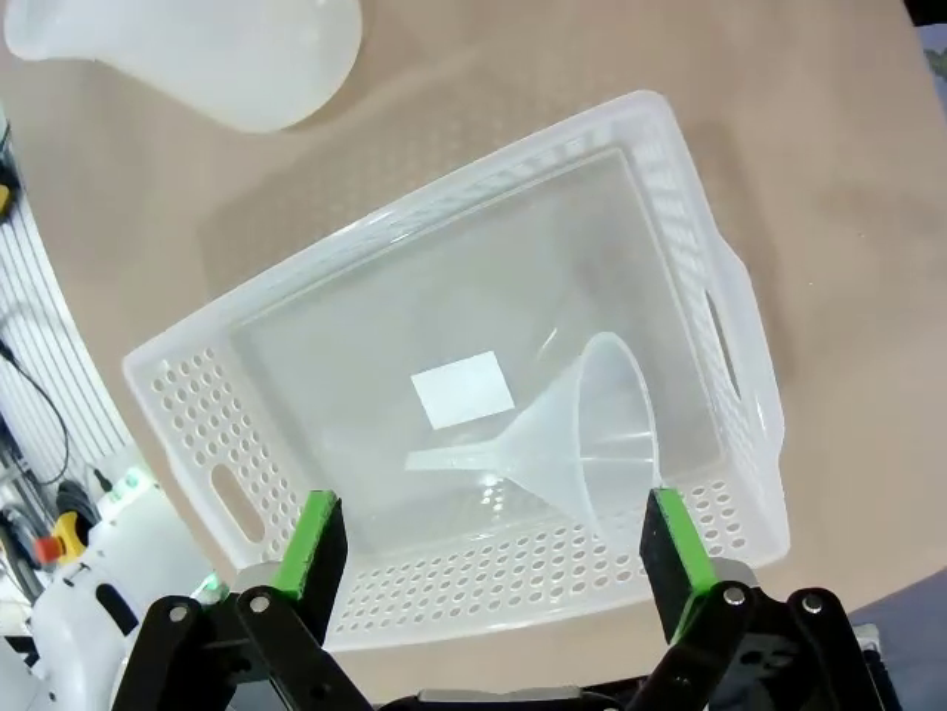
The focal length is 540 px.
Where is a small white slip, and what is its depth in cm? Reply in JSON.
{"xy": [462, 391], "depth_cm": 30.0}
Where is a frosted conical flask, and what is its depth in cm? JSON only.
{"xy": [224, 51], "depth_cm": 24.8}
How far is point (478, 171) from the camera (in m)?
0.187
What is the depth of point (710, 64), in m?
0.216
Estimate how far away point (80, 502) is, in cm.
60.8
